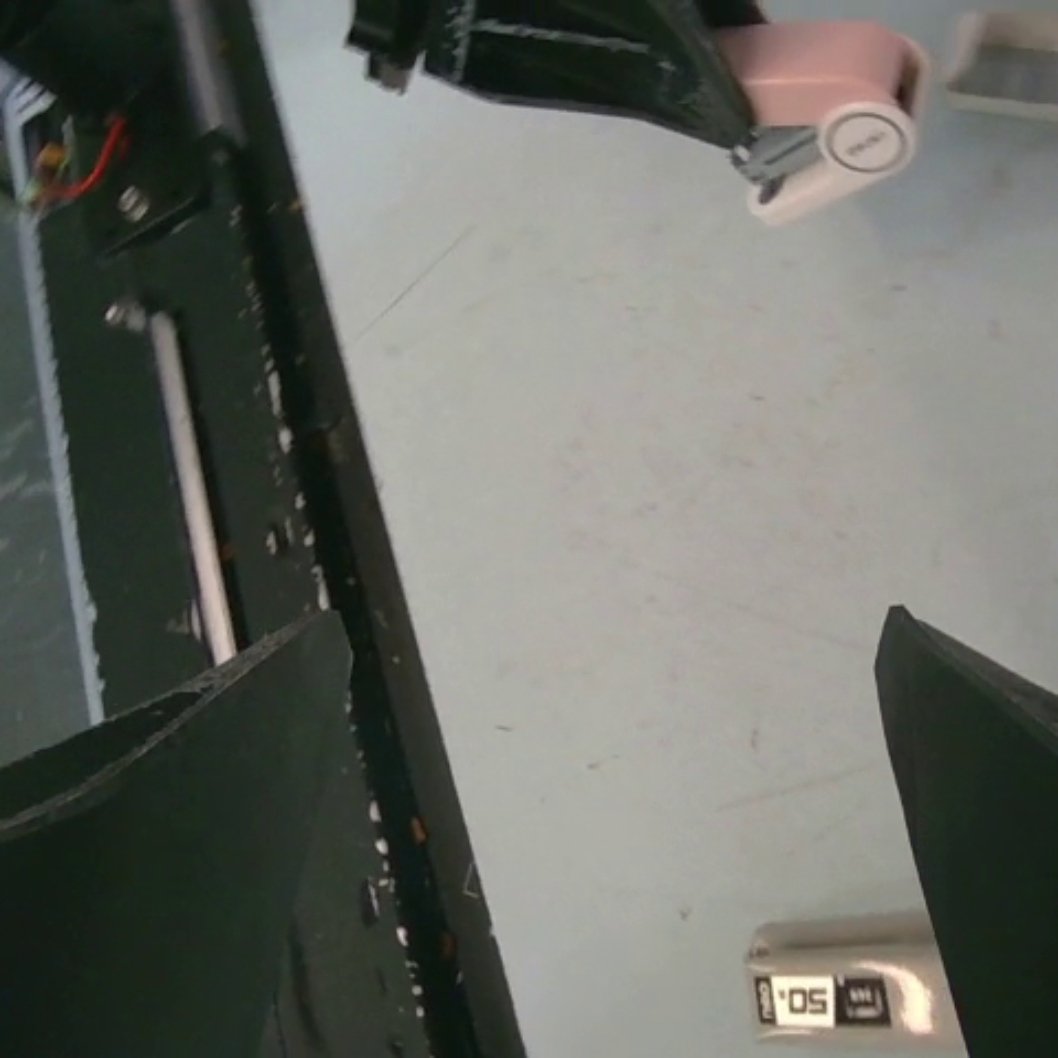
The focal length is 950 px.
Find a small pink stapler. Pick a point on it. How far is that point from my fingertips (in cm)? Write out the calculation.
Where the fingertips would meet: pixel (608, 637), depth ≈ 14.9 cm
Small pink stapler: pixel (834, 76), depth ≈ 24.1 cm
Ahead = object depth − fingertip depth = 24.1 − 14.9 = 9.2 cm
Right of the fingertips ≈ 5.6 cm
Down from the fingertips ≈ -13.2 cm
Distance = √(ahead² + right² + down²) = √(9.2² + 5.6² + (-13.2)²) = 17.0 cm
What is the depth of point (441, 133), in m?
0.423
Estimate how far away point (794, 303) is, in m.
0.353
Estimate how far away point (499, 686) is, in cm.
36.1
